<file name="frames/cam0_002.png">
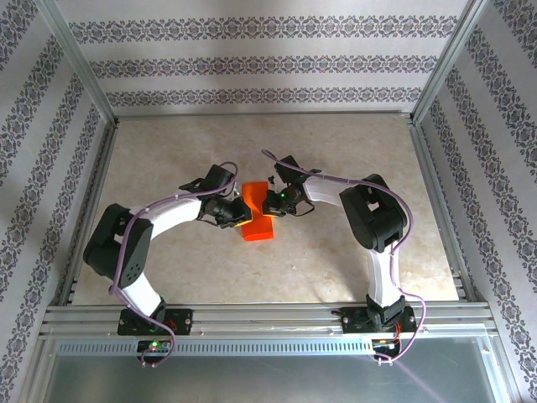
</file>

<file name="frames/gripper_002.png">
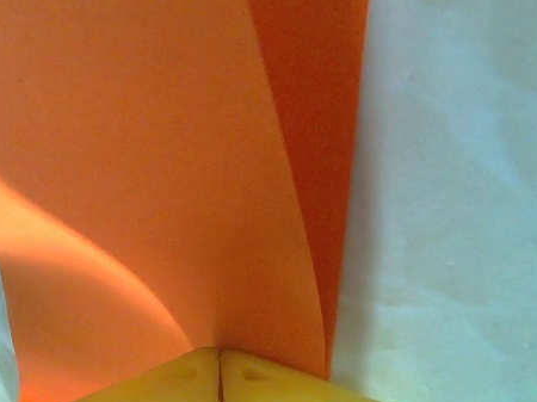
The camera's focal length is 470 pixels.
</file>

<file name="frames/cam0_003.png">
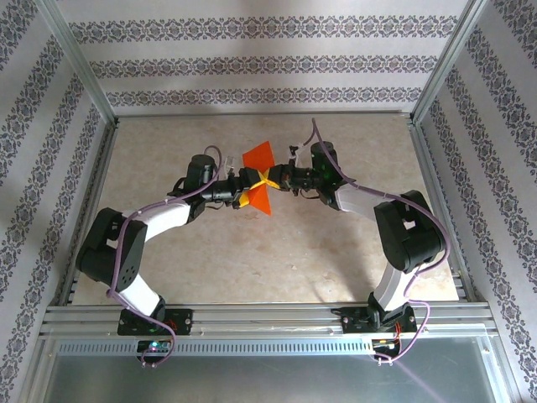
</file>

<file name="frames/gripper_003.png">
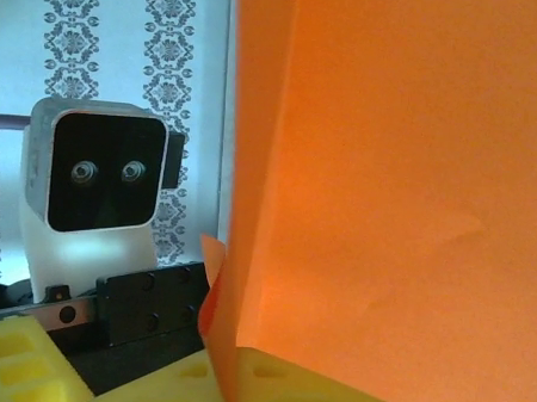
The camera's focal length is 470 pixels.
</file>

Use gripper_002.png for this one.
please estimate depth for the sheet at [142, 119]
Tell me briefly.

3.1 inches, roughly.

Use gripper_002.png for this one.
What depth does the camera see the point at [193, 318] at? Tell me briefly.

3.6 inches or so.

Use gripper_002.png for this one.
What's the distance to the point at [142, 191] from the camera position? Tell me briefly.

3.4 inches or so.

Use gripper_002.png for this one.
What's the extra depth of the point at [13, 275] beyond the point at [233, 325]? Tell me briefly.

Close to 1.5 inches.

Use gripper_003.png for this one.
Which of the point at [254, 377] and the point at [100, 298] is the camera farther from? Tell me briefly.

The point at [100, 298], it's more distant.

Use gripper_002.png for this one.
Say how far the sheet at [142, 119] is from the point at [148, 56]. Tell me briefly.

I get 0.4 inches.

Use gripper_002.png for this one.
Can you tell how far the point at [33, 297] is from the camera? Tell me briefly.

Roughly 4.8 inches from the viewpoint.

